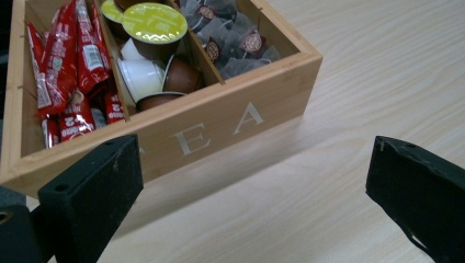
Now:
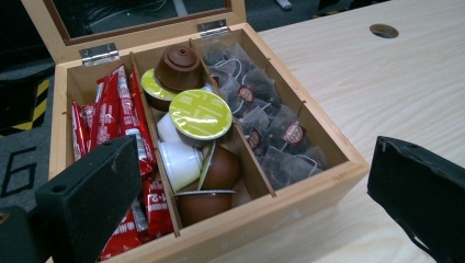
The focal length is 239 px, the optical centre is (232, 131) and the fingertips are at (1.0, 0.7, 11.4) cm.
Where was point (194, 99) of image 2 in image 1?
[148, 10]
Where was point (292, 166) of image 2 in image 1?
[248, 68]
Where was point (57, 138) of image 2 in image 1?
[15, 58]
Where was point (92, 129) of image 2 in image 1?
[47, 43]
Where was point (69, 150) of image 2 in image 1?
[28, 68]
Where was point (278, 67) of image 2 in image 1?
out of view
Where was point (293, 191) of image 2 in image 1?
[242, 79]
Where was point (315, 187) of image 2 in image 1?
[264, 75]
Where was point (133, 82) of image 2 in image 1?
[94, 11]
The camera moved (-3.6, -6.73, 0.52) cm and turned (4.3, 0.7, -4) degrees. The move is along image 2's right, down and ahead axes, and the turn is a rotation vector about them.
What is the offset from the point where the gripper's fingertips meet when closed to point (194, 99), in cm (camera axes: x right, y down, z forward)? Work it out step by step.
Same point in image 1: (148, 10)
Lens distortion: small
Corrected for the turn = (148, 10) rotated by (-4.3, -0.7, 4) degrees = (155, 26)
Shift in y = 26 - 99 = -73 px
Pixels from centre = 26 - 131 = -105 px
Depth = (focal length · move down - pixels from centre · move ahead) / shift = (239 · (-6.73) - (-105) · 0.52) / (-73) = (-1608.47 - (-54.6)) / (-73) = -1553.87 / (-73) = 21.3 cm
Right of the camera = (x - centre x) · depth / focal length = (194 - 232) · 21.3 / 239 = -3.4 cm
Down from the camera = (y - centre y) · depth / focal length = (99 - 131) · 21.3 / 239 = -2.9 cm
Offset = (right, down, depth) - fingertips = (-3.4, -2.9, 21.3) - (1.0, 0.7, 11.4) = (-4.4, -3.6, 9.9) cm
If I closed now, would that point be between the fingertips? no
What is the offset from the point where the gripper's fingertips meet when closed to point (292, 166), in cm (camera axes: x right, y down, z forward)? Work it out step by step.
Same point in image 1: (248, 68)
Lens distortion: small
Corrected for the turn = (248, 68) rotated by (-4.3, -0.7, 4) degrees = (248, 88)
Shift in y = 88 - 166 = -78 px
Pixels from centre = 88 - 131 = -43 px
Depth = (focal length · move down - pixels from centre · move ahead) / shift = (239 · (-6.73) - (-43) · 0.52) / (-78) = (-1608.47 - (-22.36)) / (-78) = -1586.11 / (-78) = 20.3 cm
Right of the camera = (x - centre x) · depth / focal length = (292 - 232) · 20.3 / 239 = 5.1 cm
Down from the camera = (y - centre y) · depth / focal length = (166 - 131) · 20.3 / 239 = 3.0 cm
Offset = (right, down, depth) - fingertips = (5.1, 3.0, 20.3) - (1.0, 0.7, 11.4) = (4.1, 2.3, 8.9) cm
If I closed now, would that point be between the fingertips? no
